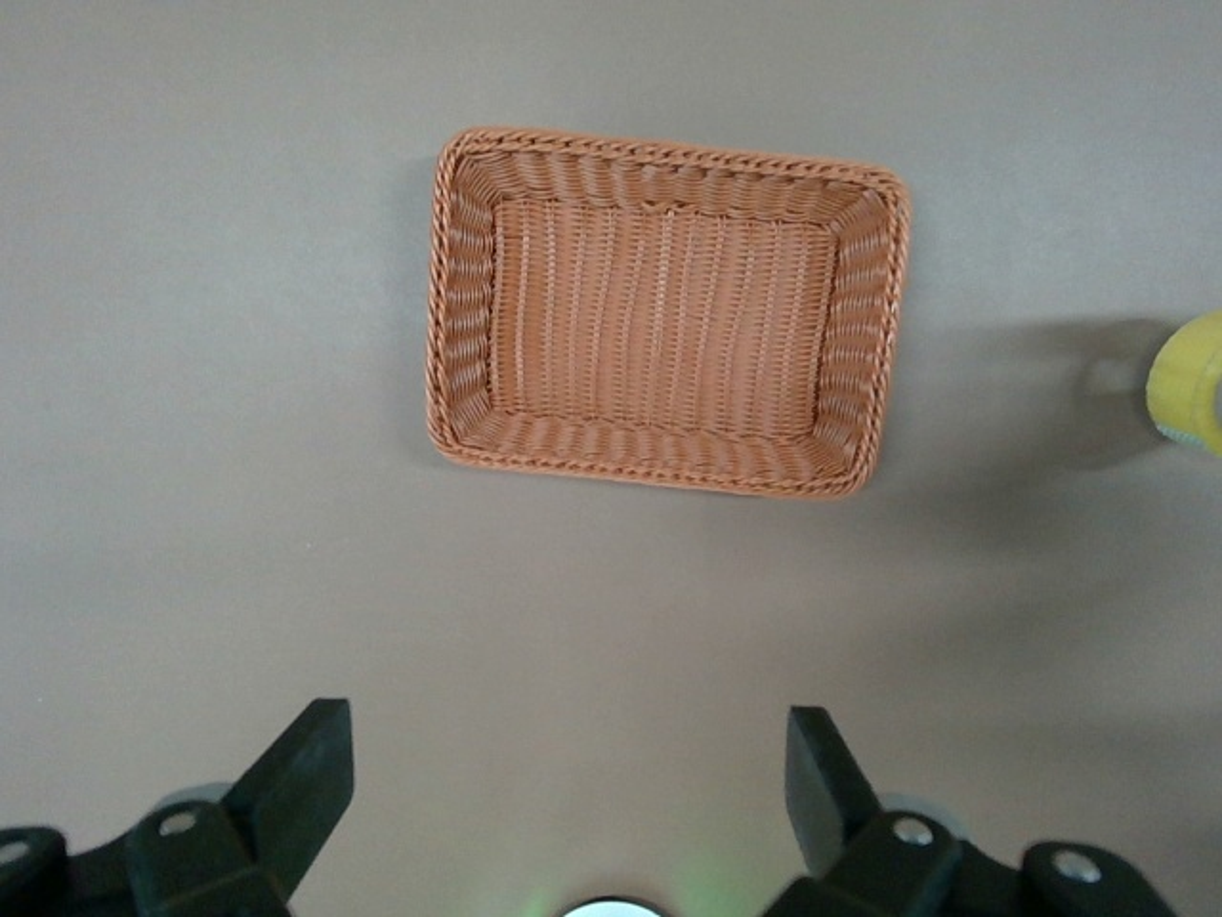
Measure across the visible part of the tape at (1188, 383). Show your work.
True span ≈ 9.4 cm
Edges: (1182, 325), (1182, 444)
Span in the image = 444 - 325 = 119 px
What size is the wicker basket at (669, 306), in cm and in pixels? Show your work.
True span ≈ 34.7 cm
Edges: (428, 290), (895, 338)
Span in the image = √((895 - 428)² + (338 - 290)²) = 469 px
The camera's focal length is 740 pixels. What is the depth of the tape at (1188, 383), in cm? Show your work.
Distance = focal length × true span / span in the image = 740 × 9.4 / 119 = 58.5 cm
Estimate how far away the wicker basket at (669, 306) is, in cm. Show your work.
Distance = focal length × true span / span in the image = 740 × 34.7 / 469 = 54.8 cm
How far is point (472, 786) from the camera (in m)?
0.691
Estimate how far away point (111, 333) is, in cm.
61.5
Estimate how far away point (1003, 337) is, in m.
0.608
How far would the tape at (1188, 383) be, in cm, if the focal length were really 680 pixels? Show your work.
Distance = focal length × true span / span in the image = 680 × 9.4 / 119 = 53.7 cm
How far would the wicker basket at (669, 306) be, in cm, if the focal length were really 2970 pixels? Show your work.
Distance = focal length × true span / span in the image = 2970 × 34.7 / 469 = 219.7 cm
